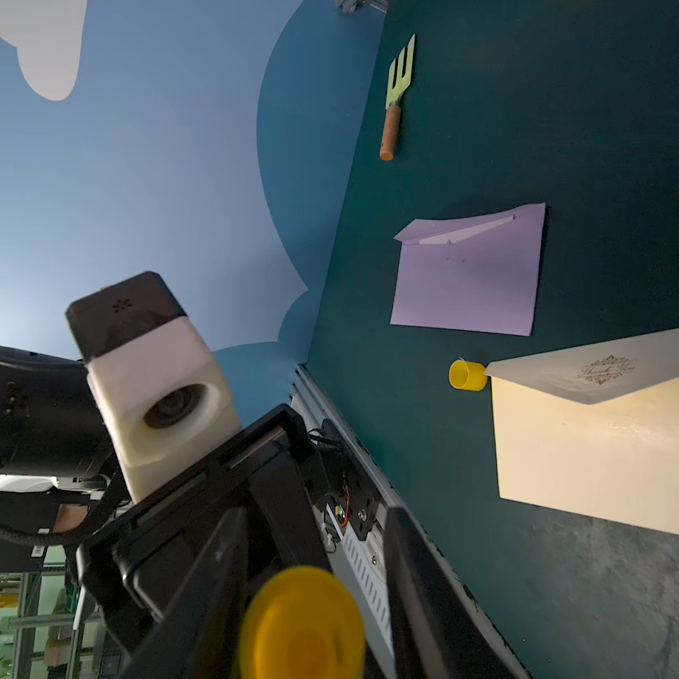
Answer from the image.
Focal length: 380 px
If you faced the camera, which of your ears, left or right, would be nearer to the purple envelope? Left
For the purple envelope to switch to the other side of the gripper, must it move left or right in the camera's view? Left
